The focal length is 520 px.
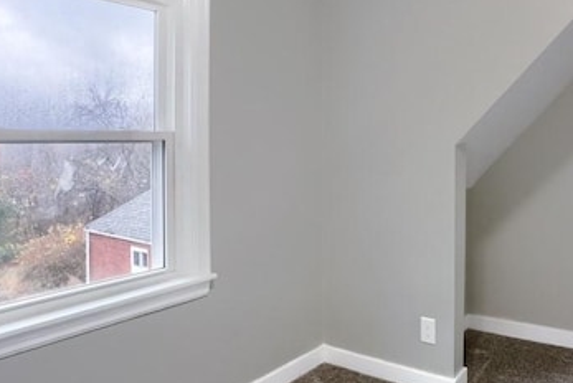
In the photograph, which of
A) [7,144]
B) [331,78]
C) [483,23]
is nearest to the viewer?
[7,144]

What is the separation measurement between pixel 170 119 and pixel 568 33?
173 centimetres

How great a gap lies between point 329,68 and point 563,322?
6.61 ft

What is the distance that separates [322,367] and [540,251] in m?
1.43

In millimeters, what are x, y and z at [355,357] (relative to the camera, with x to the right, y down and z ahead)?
(380, 864, 2831)

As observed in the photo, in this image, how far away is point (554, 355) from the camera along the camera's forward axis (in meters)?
2.82

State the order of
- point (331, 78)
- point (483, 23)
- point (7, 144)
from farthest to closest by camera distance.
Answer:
point (331, 78)
point (483, 23)
point (7, 144)

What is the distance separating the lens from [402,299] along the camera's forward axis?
8.62 feet

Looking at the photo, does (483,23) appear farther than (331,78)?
No

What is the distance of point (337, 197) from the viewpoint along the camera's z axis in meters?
2.84

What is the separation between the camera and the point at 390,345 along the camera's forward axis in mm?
2693

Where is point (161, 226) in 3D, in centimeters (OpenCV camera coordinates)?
(-49, 13, 224)

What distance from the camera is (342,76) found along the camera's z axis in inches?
107

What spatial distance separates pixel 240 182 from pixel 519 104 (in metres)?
1.41

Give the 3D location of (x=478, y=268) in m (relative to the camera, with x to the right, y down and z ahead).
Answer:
(1.22, 0.49, 3.24)

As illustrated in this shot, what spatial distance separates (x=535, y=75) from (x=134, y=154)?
1768 millimetres

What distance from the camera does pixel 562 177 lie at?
2832mm

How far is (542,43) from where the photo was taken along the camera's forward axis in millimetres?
2023

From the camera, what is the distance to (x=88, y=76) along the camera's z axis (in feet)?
6.50

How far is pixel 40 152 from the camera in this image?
191cm

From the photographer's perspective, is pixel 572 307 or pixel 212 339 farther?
pixel 572 307

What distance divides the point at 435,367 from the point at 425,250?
0.56 meters

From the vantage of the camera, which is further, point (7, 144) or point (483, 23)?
point (483, 23)
